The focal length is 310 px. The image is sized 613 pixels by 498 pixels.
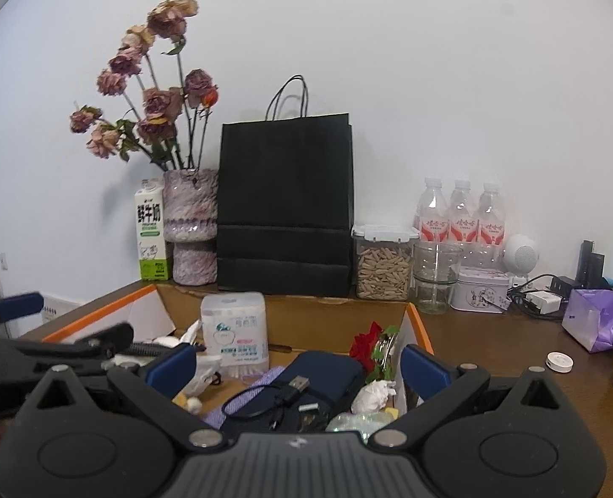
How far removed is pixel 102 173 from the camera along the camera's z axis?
78.5 cm

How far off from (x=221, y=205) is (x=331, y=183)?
21.8cm

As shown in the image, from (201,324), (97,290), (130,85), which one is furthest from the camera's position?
(97,290)

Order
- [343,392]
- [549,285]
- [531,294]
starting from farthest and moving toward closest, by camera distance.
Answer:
[549,285] > [531,294] > [343,392]

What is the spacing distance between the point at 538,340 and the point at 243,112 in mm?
731

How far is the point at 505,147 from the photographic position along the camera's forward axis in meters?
0.552

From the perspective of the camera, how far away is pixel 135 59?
0.435 meters

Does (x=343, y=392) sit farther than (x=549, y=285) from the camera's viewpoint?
No

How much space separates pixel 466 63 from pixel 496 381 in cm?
70.5

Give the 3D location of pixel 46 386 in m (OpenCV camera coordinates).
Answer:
(-0.070, 0.036, 0.057)

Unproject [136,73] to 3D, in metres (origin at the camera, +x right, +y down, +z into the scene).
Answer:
(-0.318, -0.341, 0.466)

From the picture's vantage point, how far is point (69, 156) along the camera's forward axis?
0.810 metres

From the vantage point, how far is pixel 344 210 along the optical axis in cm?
53.7

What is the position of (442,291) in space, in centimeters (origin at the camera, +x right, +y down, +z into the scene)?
(23.3, 6.9, 49.8)

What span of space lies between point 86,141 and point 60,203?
10.05 inches

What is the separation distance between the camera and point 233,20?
2.044ft

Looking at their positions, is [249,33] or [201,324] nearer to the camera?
[201,324]

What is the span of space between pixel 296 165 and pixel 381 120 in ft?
0.711

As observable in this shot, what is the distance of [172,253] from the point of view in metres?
0.691

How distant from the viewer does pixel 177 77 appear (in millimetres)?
680

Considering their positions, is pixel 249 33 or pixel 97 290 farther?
pixel 97 290

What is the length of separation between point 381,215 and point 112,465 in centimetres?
64.2

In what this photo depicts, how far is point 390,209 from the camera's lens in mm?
634
